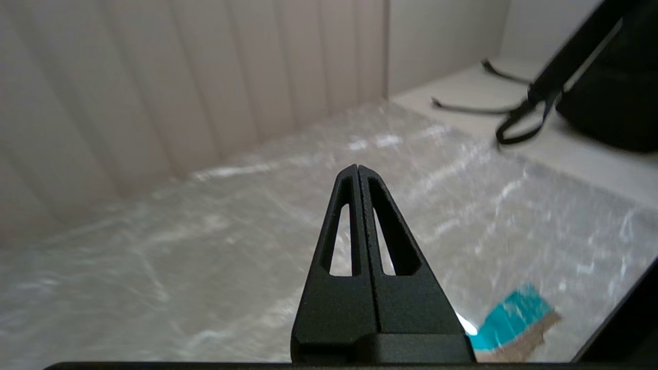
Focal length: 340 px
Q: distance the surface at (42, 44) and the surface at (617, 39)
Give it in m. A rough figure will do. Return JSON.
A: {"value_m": 0.70}
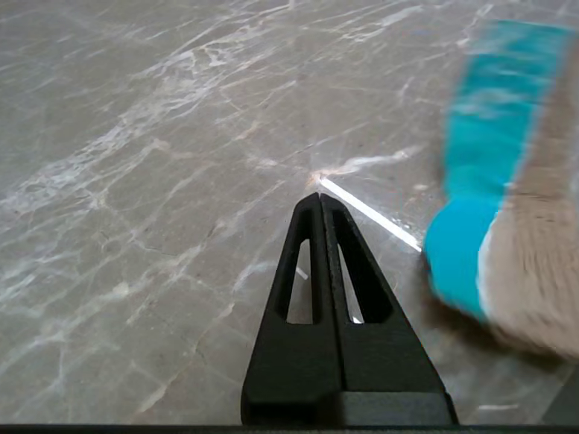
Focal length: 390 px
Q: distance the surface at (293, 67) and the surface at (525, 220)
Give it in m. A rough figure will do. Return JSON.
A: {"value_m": 0.14}
